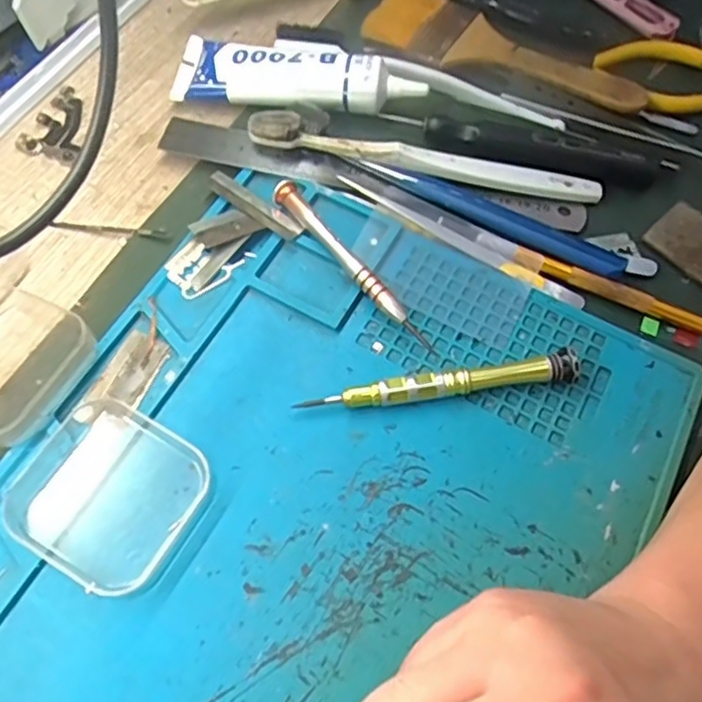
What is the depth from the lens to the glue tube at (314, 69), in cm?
35.2
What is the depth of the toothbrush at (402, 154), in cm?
33.0
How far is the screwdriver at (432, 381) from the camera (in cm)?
28.3
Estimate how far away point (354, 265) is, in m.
0.30
